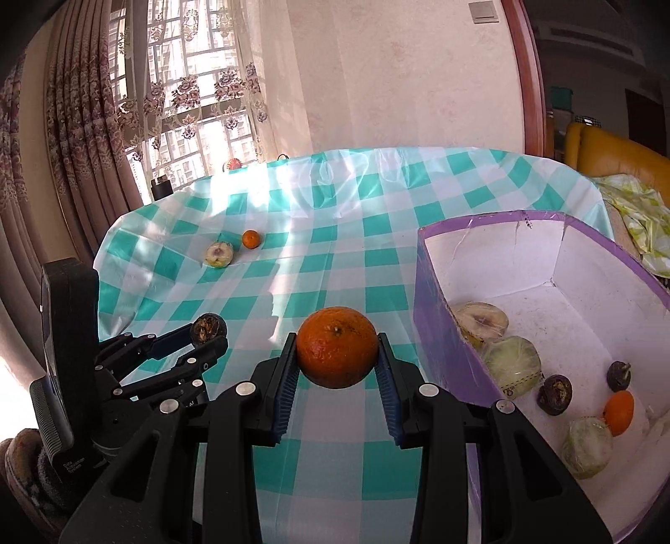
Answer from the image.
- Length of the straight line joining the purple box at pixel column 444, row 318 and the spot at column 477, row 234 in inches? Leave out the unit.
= 6.2
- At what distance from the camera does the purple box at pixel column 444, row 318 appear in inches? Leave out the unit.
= 6.3
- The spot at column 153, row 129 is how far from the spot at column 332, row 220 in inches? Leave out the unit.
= 39.6
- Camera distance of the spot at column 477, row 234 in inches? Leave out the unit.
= 10.4
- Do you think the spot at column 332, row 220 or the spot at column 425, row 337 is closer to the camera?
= spot at column 425, row 337
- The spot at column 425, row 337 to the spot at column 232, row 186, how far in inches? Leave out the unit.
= 22.5
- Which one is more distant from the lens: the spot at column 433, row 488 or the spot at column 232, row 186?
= spot at column 232, row 186
